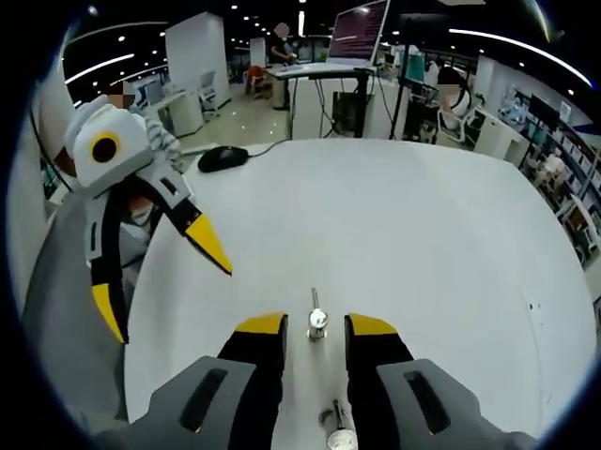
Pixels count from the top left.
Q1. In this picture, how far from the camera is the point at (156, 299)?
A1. approximately 18.1 cm

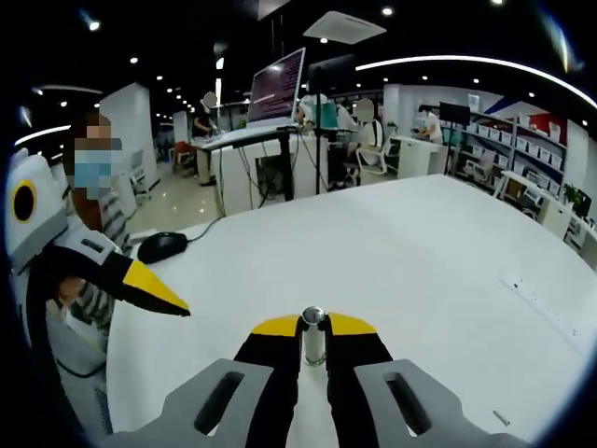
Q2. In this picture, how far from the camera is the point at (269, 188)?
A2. approximately 212.2 cm

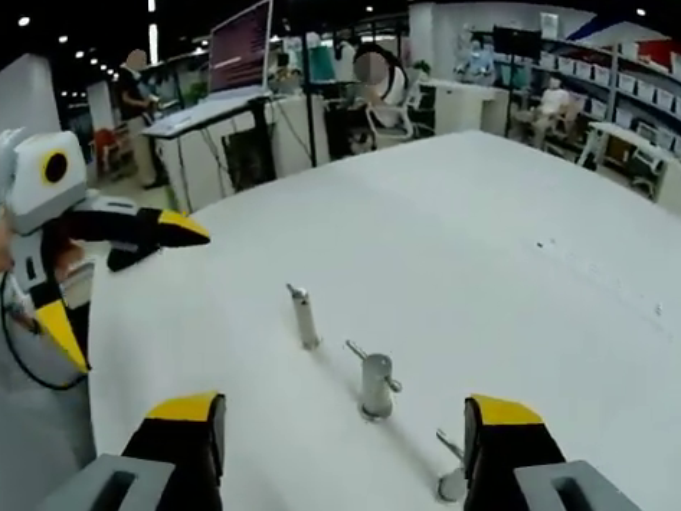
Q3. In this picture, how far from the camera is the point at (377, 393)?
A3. approximately 18.5 cm

